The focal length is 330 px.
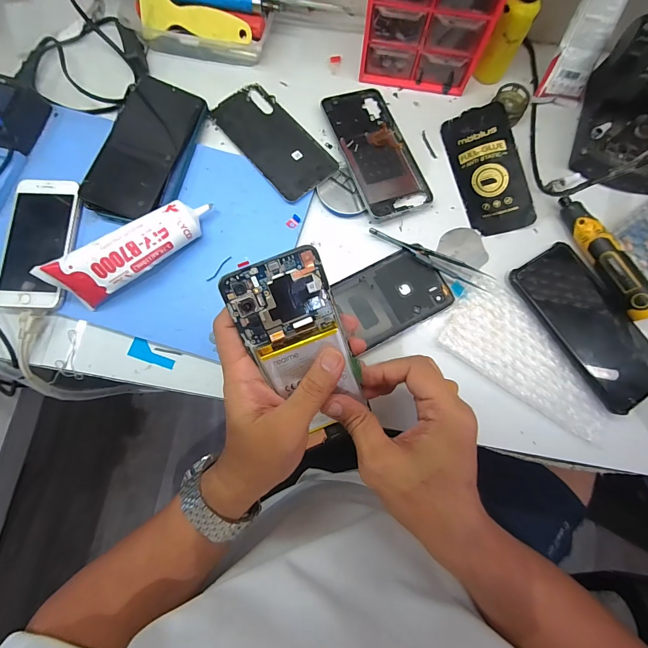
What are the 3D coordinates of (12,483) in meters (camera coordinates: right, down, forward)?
(-0.917, 0.470, 0.987)

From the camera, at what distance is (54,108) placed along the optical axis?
37.9 cm

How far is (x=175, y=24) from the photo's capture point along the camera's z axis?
383mm

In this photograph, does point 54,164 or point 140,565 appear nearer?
point 140,565

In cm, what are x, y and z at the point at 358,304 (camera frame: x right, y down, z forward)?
(3.6, -2.1, 34.5)

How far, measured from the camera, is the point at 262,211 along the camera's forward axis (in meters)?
0.359

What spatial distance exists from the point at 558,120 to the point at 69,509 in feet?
4.822

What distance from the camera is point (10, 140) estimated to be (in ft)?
1.138

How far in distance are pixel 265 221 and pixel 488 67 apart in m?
0.317

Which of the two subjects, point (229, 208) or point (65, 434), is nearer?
point (229, 208)

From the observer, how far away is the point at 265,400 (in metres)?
0.239

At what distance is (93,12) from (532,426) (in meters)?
0.684

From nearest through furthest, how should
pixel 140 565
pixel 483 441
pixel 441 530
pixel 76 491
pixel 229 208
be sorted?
pixel 441 530, pixel 140 565, pixel 483 441, pixel 229 208, pixel 76 491

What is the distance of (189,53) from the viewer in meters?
0.396

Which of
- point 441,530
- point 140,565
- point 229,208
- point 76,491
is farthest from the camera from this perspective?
point 76,491

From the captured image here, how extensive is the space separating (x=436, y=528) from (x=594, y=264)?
31.4cm

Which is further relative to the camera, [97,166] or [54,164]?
[54,164]

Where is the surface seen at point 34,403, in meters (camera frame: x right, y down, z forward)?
(-0.883, 0.242, 1.020)

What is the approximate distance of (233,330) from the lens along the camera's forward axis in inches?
9.30

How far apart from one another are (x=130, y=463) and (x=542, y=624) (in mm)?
1090

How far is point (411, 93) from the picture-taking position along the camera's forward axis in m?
0.400

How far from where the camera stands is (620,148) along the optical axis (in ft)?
1.234

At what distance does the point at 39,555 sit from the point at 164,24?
1355mm
